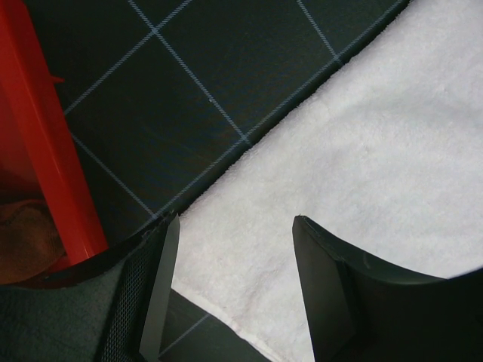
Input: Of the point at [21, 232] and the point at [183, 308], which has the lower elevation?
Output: the point at [183, 308]
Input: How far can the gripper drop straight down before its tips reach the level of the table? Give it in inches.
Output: 4.5 inches
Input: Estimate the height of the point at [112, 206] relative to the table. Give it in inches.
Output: 0.0 inches
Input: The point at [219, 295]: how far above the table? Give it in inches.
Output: 0.6 inches
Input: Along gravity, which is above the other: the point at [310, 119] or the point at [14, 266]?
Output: the point at [14, 266]
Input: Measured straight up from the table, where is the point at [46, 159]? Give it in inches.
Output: 3.1 inches
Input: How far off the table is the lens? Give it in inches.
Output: 10.0 inches
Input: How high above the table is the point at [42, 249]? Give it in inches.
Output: 1.3 inches
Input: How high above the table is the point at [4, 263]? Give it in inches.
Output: 1.6 inches
